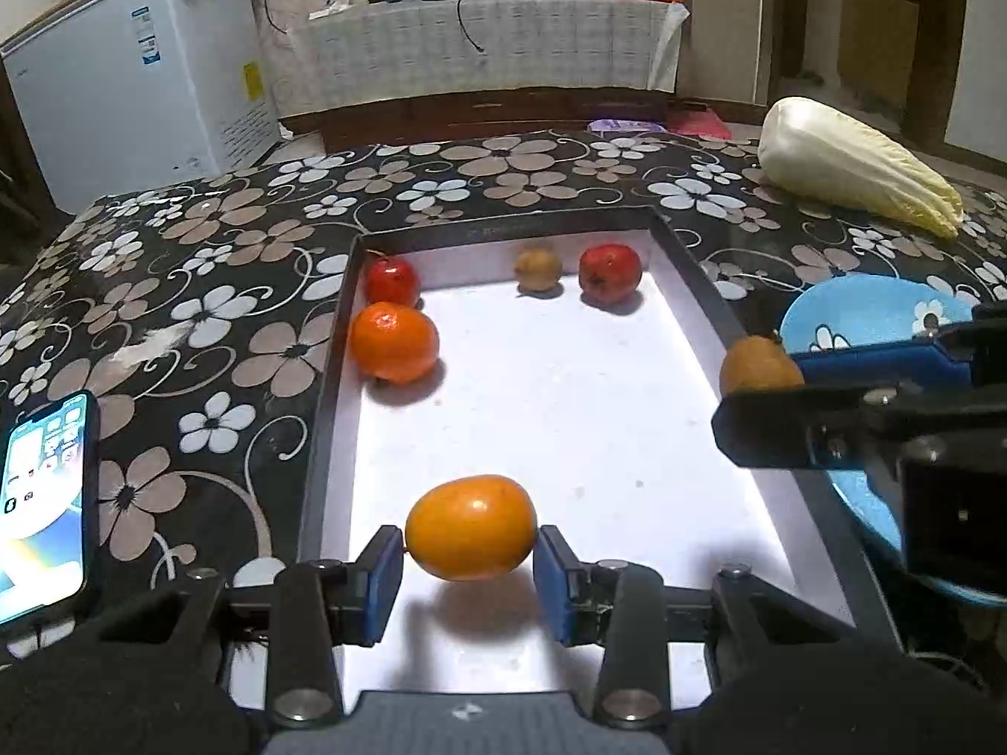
Let's figure out how wide the red apple at (609, 269) is. Answer in cm. Digits only.
3.4

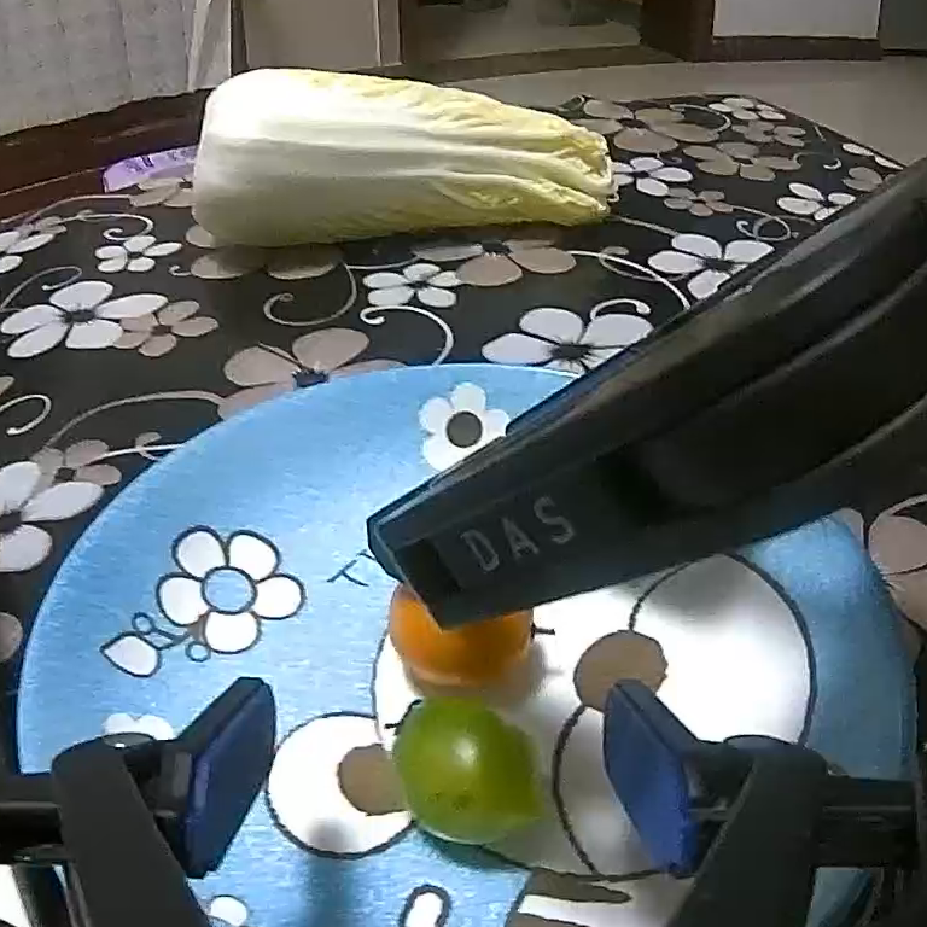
Let's figure out how wide the green tomato at (466, 768) is. Answer in cm. Digits only.
2.8

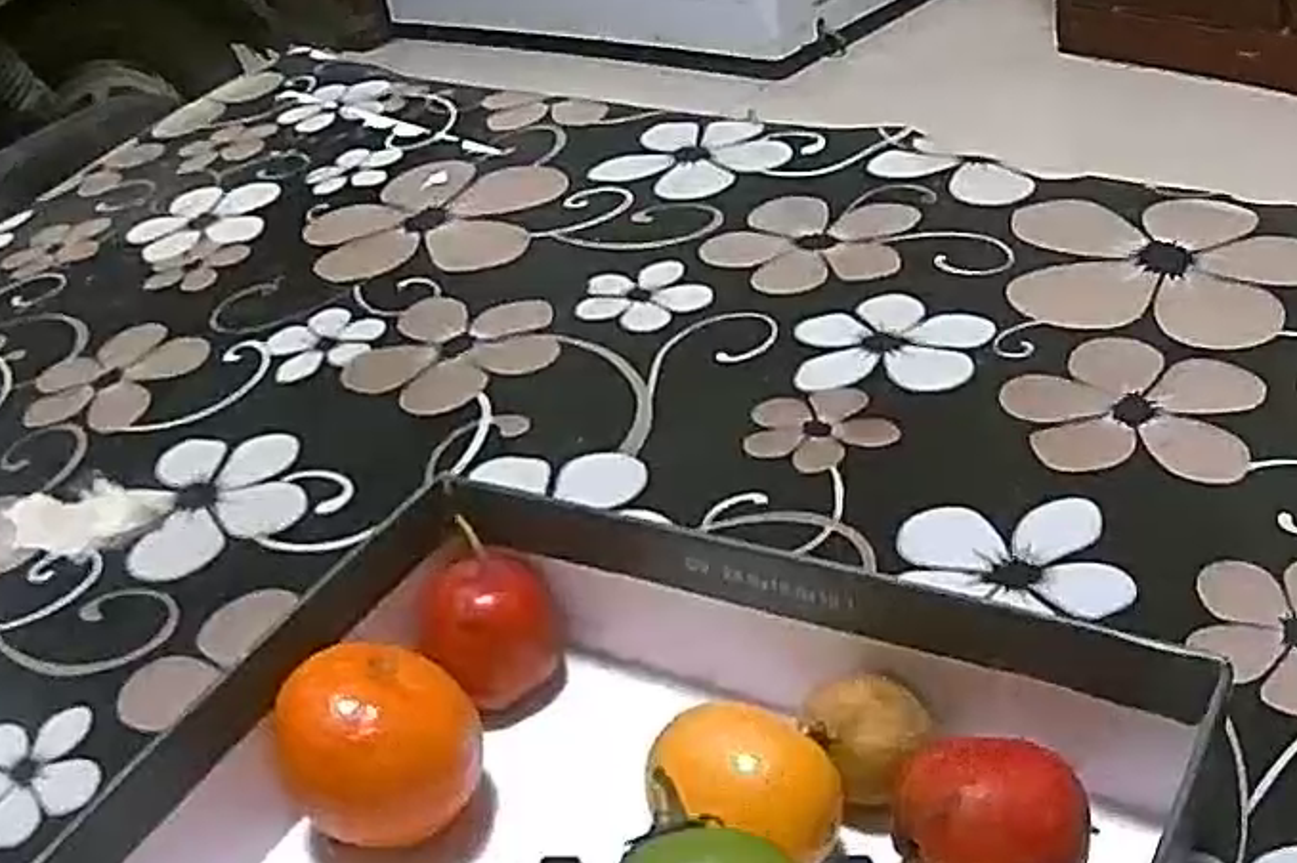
Let's figure out how wide the small fruit at (371, 726) is. Answer in cm. Digits only.
4.0

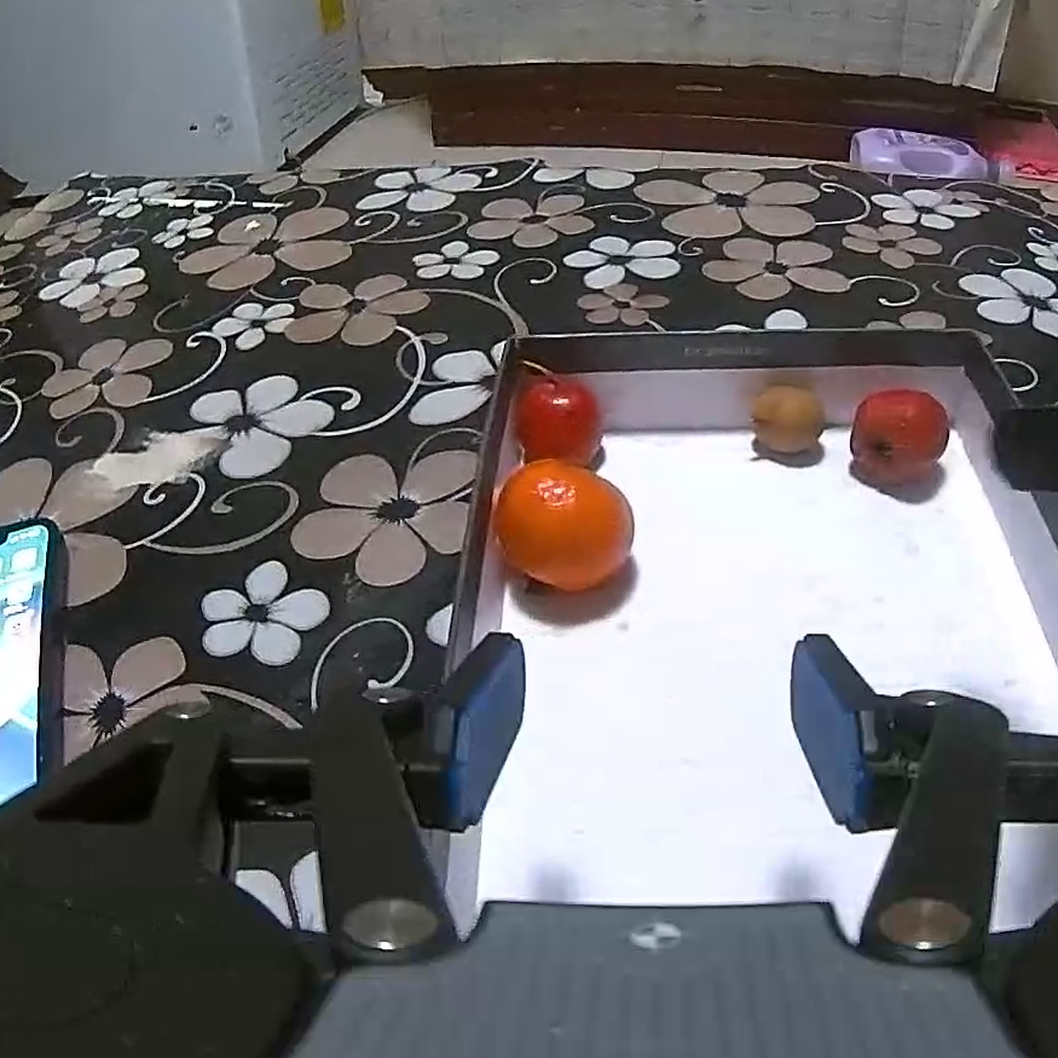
Let's figure out how wide the small red apple at (900, 435) is. Answer in cm. Digits only.
3.4

